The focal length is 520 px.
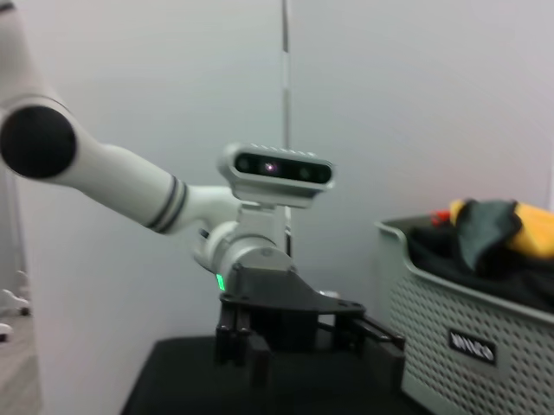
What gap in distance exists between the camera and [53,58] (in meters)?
0.642

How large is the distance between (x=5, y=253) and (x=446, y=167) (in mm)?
2316

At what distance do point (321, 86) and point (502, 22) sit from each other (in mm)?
255

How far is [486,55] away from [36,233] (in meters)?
0.637

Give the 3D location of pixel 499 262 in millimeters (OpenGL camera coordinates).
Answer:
(198, -48, -483)

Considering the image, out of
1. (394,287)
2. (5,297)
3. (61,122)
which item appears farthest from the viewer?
(5,297)

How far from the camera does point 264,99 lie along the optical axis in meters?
0.684

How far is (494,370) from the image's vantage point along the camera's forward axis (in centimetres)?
46.9

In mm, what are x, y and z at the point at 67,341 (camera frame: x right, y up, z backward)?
(-292, -180, -721)

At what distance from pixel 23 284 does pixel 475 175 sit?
2453mm

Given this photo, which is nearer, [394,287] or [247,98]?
[394,287]

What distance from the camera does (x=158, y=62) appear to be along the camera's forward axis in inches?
25.92

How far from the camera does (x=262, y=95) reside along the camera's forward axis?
68.2cm

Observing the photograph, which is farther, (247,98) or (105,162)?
(247,98)

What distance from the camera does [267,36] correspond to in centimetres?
66.8

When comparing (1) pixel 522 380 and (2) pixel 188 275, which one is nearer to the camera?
(1) pixel 522 380

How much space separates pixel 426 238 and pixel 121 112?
401 millimetres

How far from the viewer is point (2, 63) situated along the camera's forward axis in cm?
38.0

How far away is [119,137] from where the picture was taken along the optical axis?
2.202 feet

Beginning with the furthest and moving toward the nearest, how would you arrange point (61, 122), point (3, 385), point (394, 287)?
1. point (3, 385)
2. point (394, 287)
3. point (61, 122)

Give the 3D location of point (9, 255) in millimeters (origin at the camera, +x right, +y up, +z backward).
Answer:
(-1286, -218, -2499)

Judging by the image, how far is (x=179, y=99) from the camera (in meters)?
0.671

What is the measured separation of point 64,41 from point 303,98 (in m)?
0.301
